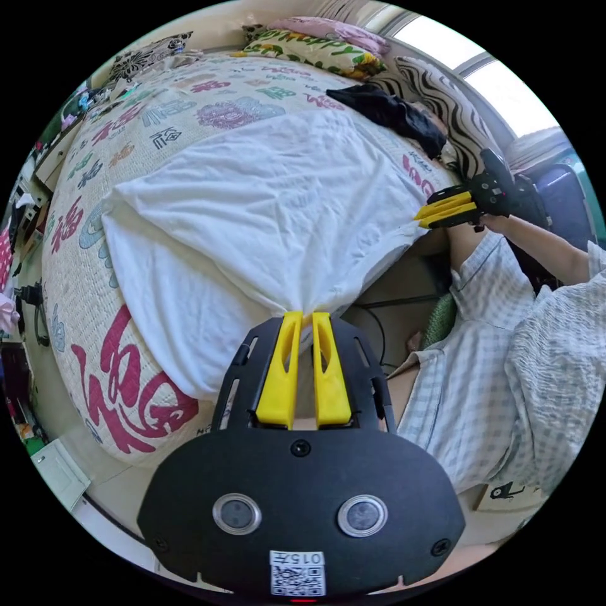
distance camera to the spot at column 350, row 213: 22 centimeters
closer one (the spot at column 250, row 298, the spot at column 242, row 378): The spot at column 242, row 378
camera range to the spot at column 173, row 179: 16 centimeters
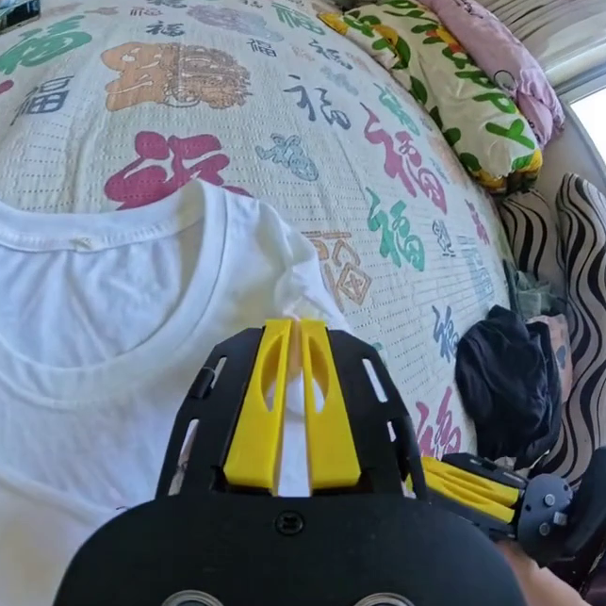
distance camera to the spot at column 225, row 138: 20 centimeters
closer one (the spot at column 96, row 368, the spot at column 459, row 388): The spot at column 96, row 368
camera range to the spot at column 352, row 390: 8 centimeters
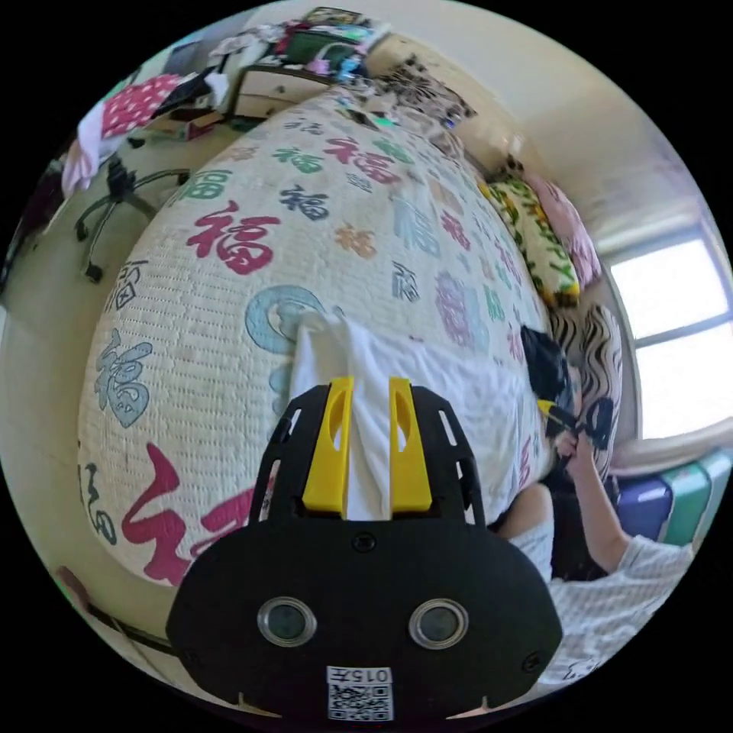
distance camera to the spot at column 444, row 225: 42 centimeters
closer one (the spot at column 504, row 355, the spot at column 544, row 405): The spot at column 504, row 355
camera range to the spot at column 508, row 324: 49 centimeters
